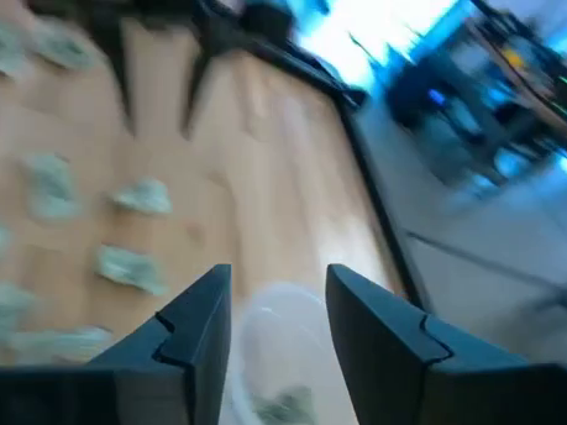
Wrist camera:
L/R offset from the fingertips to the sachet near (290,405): Right 1.6 centimetres.
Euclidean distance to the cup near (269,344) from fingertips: 17.4 centimetres.
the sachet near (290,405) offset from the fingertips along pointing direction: 11.0 centimetres.
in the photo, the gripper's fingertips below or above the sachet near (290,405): Above.
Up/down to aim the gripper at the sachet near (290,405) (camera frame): Down.
